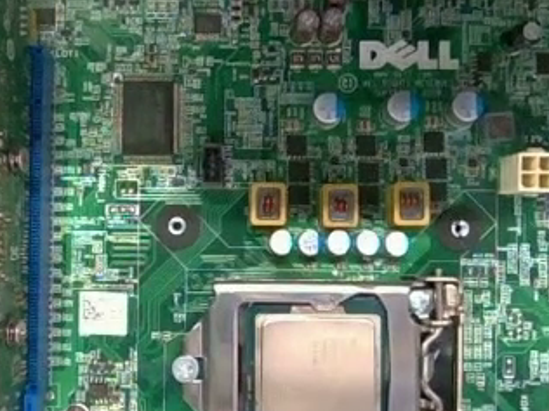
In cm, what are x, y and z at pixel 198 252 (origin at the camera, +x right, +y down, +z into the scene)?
(-2.1, 1.3, 18.4)

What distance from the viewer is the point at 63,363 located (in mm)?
180

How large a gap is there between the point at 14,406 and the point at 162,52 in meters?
0.10

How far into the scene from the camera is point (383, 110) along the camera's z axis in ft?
0.61

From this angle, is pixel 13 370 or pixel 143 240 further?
pixel 143 240

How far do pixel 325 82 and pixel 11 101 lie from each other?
0.08 metres

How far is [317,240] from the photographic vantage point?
0.18m

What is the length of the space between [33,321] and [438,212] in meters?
0.11

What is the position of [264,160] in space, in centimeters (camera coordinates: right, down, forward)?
(-0.3, -1.2, 18.6)

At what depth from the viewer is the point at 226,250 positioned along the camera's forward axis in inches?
7.26

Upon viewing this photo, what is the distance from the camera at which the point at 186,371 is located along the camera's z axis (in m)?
0.18

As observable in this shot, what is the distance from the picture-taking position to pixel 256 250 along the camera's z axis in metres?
0.18

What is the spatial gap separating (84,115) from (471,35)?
0.11m

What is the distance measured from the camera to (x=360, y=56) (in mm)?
189

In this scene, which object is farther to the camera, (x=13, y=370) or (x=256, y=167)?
(x=256, y=167)

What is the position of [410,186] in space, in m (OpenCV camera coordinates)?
(0.034, -0.005, 0.181)

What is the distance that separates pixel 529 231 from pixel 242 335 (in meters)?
0.08

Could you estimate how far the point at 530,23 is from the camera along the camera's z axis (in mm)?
180

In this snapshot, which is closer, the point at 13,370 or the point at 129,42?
the point at 13,370

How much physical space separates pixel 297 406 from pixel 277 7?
0.350 ft

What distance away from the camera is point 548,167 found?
18.1cm
